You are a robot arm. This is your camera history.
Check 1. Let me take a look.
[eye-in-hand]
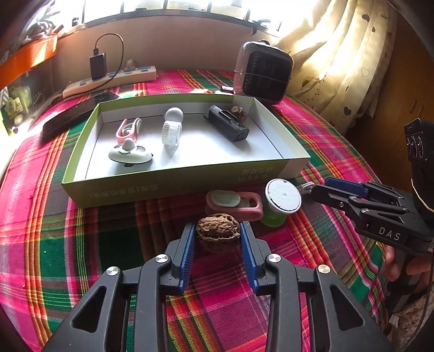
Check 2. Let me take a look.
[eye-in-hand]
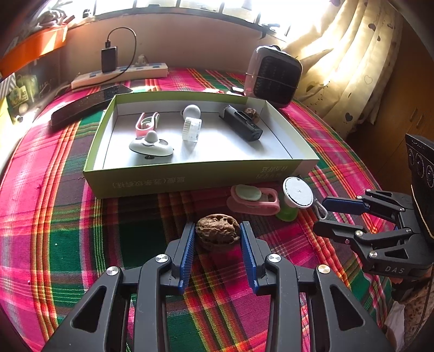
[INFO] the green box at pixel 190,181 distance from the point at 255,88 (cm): 27
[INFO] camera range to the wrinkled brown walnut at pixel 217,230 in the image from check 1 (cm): 11
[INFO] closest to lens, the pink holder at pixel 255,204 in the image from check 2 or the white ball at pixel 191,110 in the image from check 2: pink holder
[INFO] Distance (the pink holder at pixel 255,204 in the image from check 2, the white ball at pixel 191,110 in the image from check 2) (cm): 14
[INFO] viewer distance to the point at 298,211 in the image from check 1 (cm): 16
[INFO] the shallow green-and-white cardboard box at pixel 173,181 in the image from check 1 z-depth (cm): 13
